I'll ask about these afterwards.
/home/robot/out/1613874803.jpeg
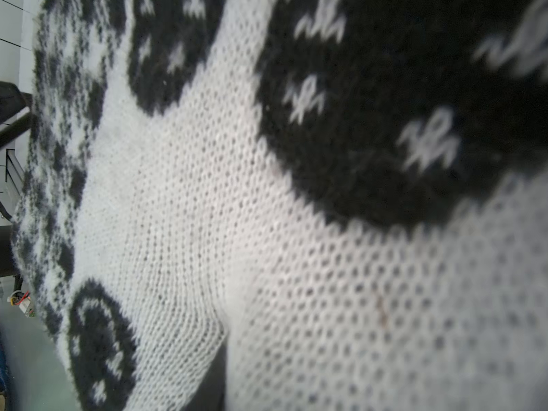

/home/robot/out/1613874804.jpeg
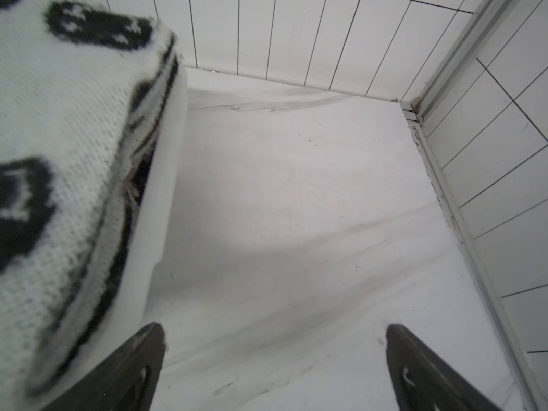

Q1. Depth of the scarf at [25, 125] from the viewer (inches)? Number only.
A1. 4.4

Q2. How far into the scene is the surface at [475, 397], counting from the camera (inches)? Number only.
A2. 2.3

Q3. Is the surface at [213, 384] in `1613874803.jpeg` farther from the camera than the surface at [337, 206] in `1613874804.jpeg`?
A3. nope

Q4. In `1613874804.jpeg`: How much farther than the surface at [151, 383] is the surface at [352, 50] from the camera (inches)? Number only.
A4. 12.6

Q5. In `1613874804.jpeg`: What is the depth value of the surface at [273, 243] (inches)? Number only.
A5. 10.0

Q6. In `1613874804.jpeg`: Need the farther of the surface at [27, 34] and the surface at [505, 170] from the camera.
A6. surface at [505, 170]

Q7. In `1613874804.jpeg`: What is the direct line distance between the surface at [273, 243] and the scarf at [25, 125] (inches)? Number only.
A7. 7.9

